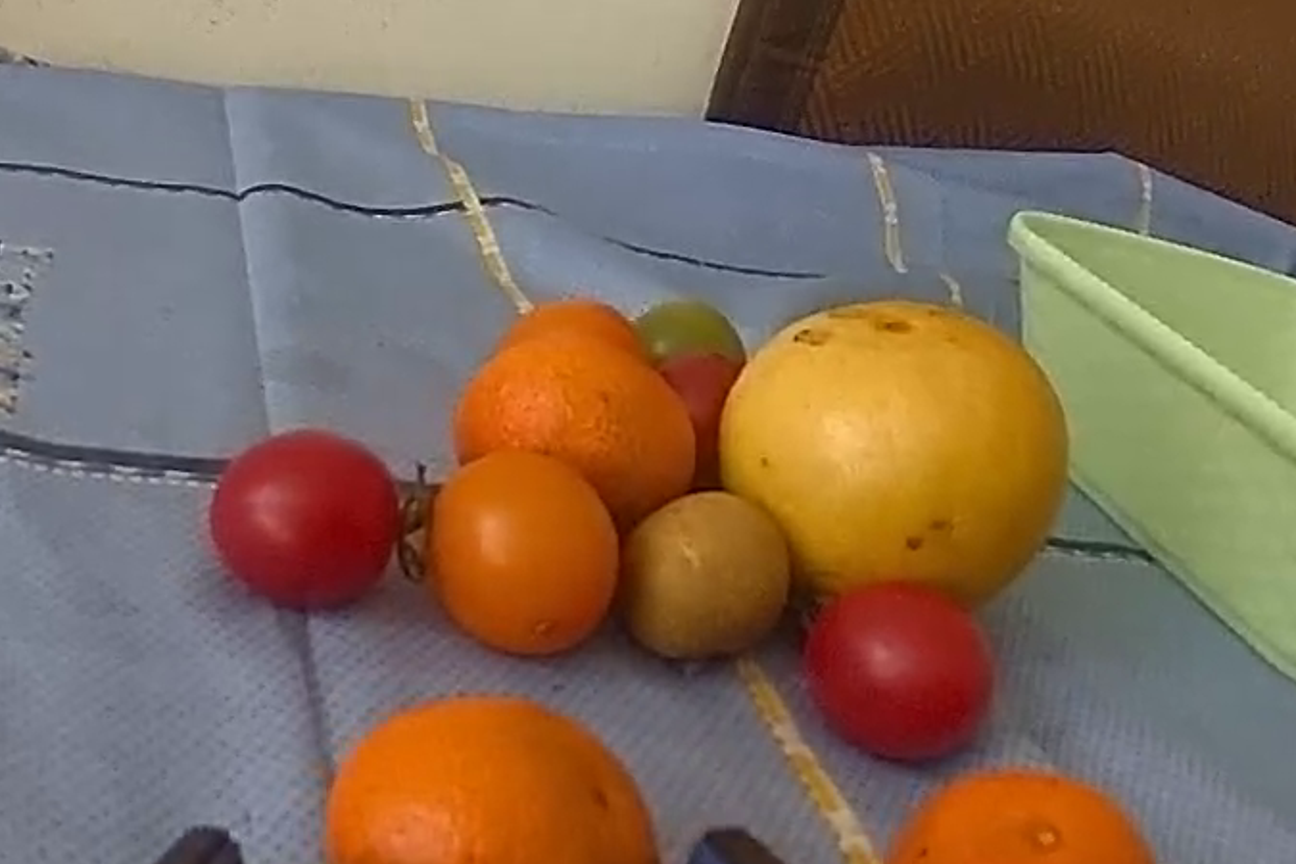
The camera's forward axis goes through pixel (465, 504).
**Question:** Using a camera-centered coordinate system with x right, y down, z forward, where is the big yellow grapefruit, in cm?
**Answer:** (6.8, -1.5, 22.5)

**Question:** Where is the kiwi located with respect to the camera? Answer as x, y, z in cm, with axes x right, y down, z forward.
**Answer:** (3.4, 0.6, 22.3)

